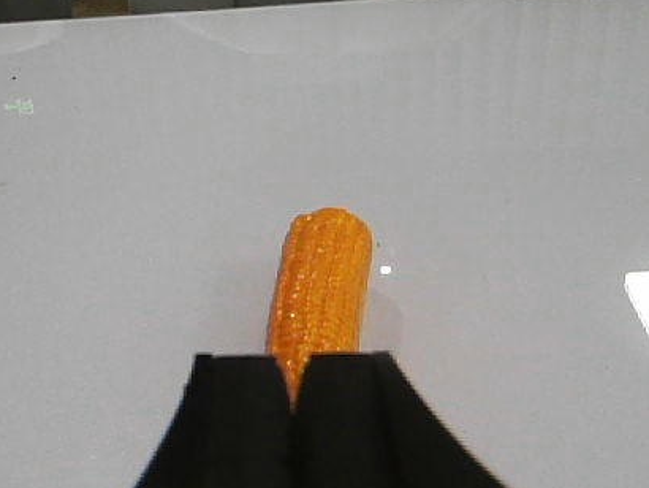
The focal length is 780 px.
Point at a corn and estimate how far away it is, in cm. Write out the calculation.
Location: (315, 314)
Endpoints: (274, 299), (362, 311)
Apparent size = sqrt((362 - 274)**2 + (311 - 299)**2) = 89 px
True size ~ 4.0 cm
Depth = focal length * true size / apparent size = 780 * 4.0 / 89 = 35.1 cm
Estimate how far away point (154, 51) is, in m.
0.78
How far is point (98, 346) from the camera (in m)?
0.39
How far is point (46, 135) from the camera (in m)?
0.62
